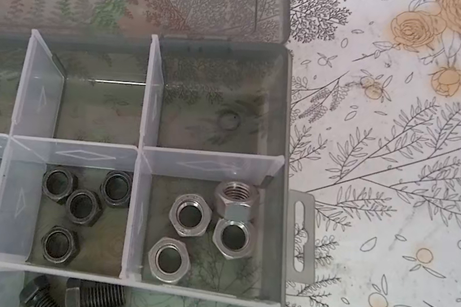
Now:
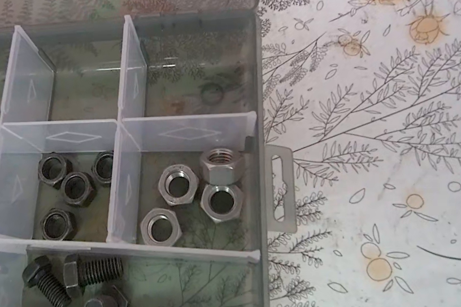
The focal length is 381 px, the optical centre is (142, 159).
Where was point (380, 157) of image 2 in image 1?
[393, 207]
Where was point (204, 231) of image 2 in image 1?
[212, 264]
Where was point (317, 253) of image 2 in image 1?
[325, 299]
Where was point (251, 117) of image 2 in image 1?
[278, 161]
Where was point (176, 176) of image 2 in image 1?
[188, 205]
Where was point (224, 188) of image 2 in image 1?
[237, 223]
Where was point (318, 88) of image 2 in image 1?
[337, 129]
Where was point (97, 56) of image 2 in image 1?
[111, 66]
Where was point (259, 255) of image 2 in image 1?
out of view
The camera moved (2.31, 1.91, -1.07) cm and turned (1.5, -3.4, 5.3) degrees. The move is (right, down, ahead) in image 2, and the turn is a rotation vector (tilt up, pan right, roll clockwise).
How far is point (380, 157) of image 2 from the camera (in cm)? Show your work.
Same point in image 1: (393, 207)
Lens distortion: small
With the camera's turn undone = (393, 207) rotated by (-1.5, 3.4, -5.3) degrees = (432, 194)
Disparity in x = 432 - 380 = 52 px
Pixels from centre = 432 - 142 = 290 px
Depth = (focal length * move right - pixels from centre * move ahead) / disparity = (381 * 2.31 - 290 * (-1.07)) / 52 = (880.11 - (-310.3)) / 52 = 1190.41 / 52 = 22.9 cm
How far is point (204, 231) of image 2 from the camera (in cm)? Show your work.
Same point in image 1: (212, 264)
Lens distortion: small, but non-square pixels can throw off triangulation
Estimated depth: about 23.7 cm
